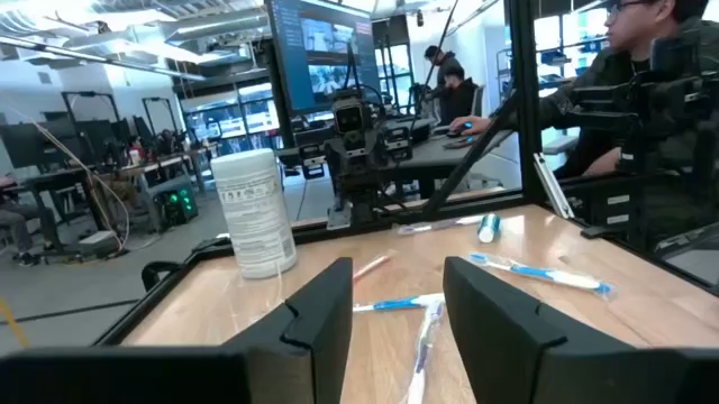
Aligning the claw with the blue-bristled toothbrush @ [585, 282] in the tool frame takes 10.2 in to the right and 7.2 in down.
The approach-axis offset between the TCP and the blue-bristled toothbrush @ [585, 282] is 11.2 in.
